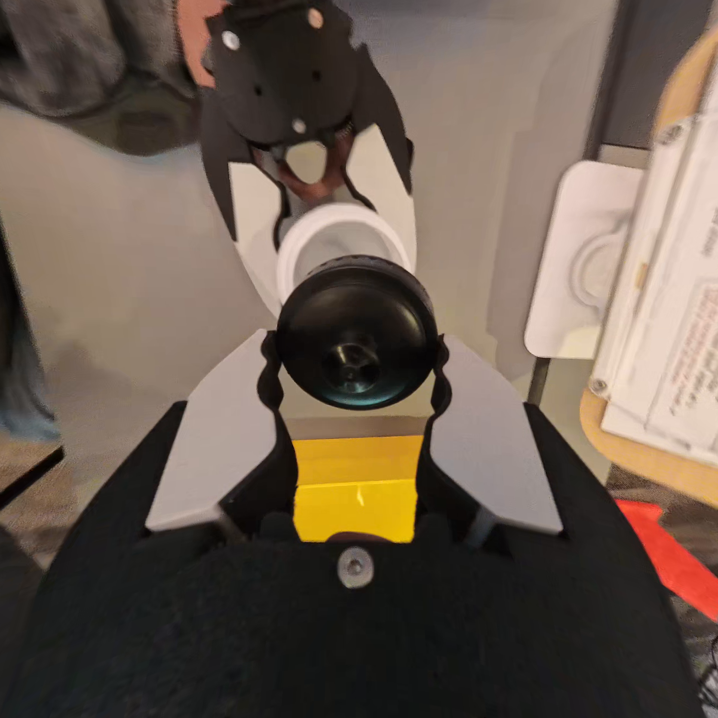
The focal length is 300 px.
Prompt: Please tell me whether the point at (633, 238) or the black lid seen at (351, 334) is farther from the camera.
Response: The point at (633, 238) is the farther one.

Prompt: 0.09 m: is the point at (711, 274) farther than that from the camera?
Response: Yes.

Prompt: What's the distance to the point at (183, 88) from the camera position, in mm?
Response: The depth is 230 mm.

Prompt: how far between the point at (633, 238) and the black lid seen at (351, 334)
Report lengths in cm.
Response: Just about 26.3 cm.

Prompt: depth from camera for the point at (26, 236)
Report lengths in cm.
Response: About 27.8 cm from the camera.

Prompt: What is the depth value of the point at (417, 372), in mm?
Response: Roughly 121 mm from the viewpoint.

